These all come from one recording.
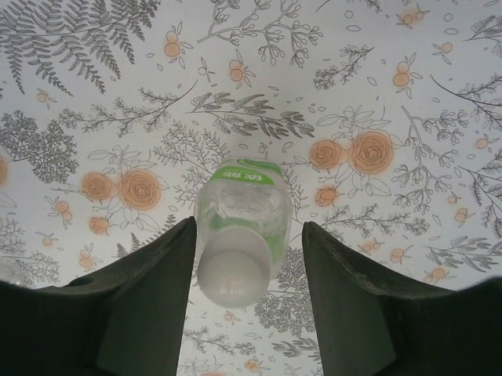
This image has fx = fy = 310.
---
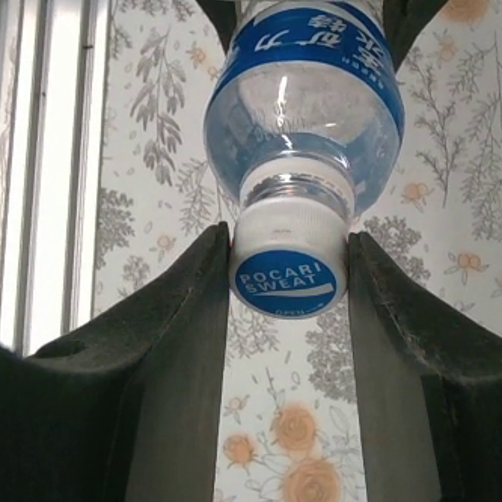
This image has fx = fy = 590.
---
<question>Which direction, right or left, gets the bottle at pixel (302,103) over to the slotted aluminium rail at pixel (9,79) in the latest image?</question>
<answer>Left.</answer>
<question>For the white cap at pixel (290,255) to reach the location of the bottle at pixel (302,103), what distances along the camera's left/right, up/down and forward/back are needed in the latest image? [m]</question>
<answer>0.003 m to the right, 0.038 m up, 0.030 m forward.</answer>
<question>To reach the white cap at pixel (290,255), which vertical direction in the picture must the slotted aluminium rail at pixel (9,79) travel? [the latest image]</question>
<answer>Down.</answer>
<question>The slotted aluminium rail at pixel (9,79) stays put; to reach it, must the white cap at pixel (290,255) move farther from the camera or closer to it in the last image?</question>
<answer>Farther.</answer>
